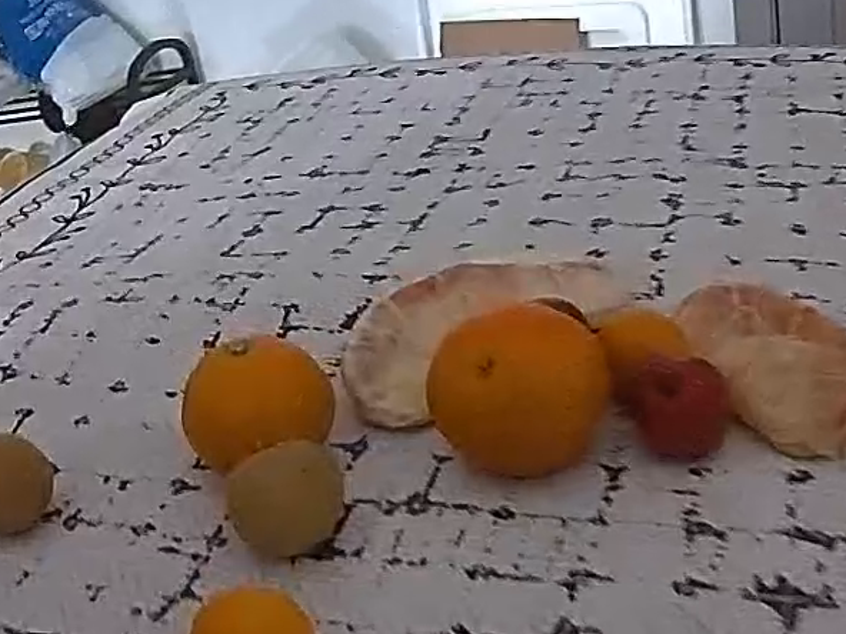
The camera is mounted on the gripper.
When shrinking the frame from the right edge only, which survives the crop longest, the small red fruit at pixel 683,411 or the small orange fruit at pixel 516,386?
the small orange fruit
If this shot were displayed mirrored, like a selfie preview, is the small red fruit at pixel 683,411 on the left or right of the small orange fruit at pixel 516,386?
left
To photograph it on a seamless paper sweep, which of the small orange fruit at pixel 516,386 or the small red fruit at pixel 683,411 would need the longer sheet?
the small orange fruit
